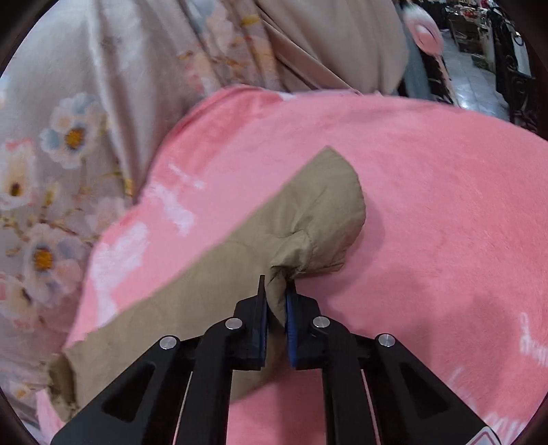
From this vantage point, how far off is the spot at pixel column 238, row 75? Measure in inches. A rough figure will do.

17 in

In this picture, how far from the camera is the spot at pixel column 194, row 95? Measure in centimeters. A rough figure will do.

44 cm

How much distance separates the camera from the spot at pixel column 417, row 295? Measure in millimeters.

104 mm

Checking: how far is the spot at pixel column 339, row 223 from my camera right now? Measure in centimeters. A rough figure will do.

13 cm

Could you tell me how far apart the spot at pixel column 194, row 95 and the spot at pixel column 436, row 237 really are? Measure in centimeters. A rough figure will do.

57 cm

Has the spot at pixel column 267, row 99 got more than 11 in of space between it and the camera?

yes

